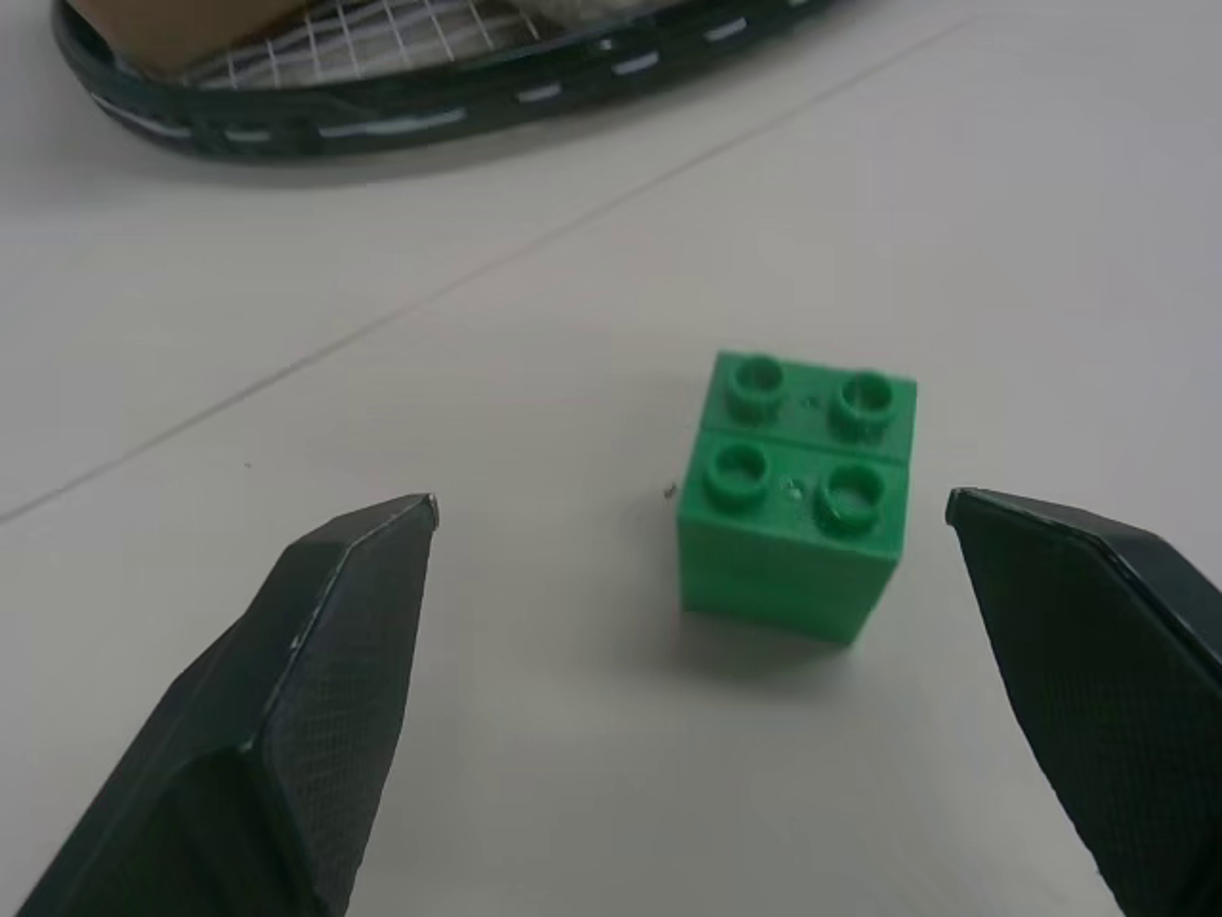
| the green cube at (795,488) span across | 2.9 cm |
| estimated depth of the green cube at (795,488) | 10.3 cm |
| the green cube at (795,488) estimated length | 4.1 cm |
